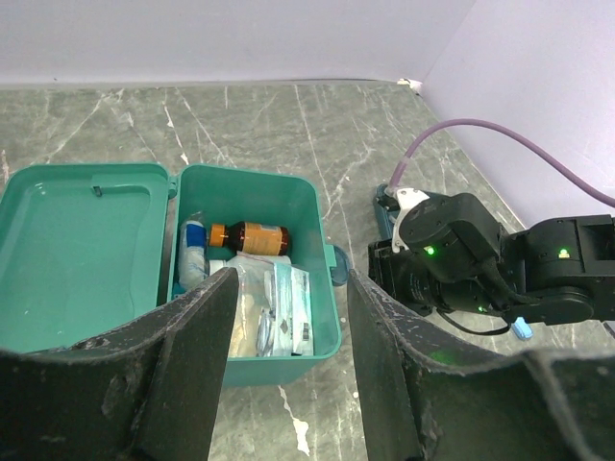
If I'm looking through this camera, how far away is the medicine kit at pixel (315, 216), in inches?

approximately 17.0 in

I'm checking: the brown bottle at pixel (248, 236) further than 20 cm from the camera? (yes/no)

yes

